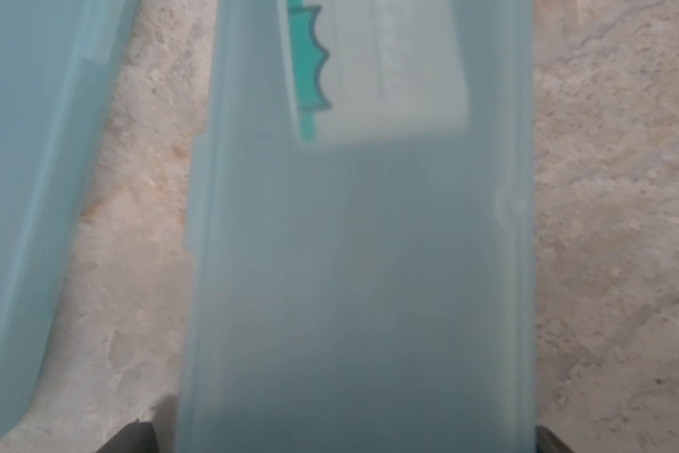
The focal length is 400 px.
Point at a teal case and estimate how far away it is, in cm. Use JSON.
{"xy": [315, 213], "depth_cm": 10.2}
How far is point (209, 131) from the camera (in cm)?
10.7
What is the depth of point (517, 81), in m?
0.110
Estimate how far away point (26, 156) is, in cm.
9.3
